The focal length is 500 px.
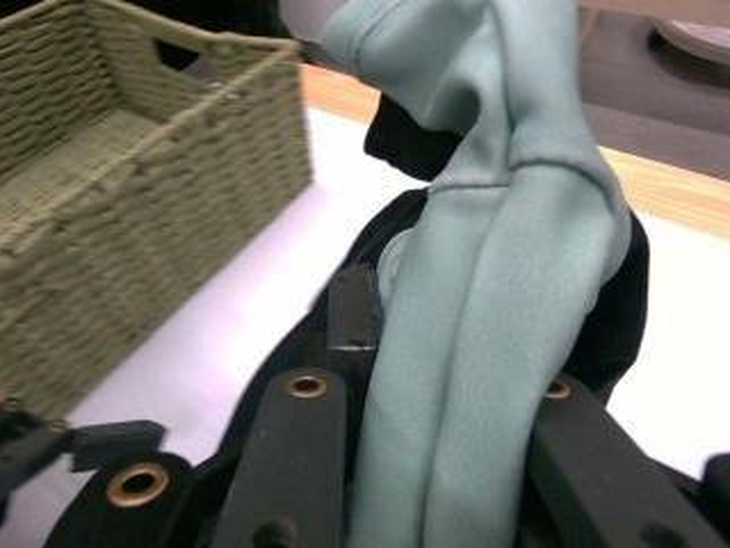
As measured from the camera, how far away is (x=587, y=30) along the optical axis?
174.2 cm

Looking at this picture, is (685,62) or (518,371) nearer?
(518,371)

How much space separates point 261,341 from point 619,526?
0.286 meters

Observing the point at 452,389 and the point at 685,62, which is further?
the point at 685,62

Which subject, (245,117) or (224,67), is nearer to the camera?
(245,117)

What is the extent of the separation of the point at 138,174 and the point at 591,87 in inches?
64.39

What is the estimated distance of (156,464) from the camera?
0.201 feet

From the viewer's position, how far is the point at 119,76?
1.559ft

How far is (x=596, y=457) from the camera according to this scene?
0.060 metres

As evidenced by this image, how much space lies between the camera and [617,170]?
1.414ft

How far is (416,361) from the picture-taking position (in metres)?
0.074

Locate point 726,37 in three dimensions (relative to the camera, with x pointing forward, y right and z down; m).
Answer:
(1.481, 1.067, -0.698)

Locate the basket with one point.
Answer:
(42, 172)

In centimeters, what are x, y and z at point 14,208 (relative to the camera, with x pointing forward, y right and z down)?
(41.9, -30.4, -5.6)

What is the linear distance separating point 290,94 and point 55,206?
17.3 cm

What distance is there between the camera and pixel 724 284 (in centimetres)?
32.4

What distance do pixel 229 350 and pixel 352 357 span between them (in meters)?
0.252

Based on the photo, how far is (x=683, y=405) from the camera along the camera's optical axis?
0.275m
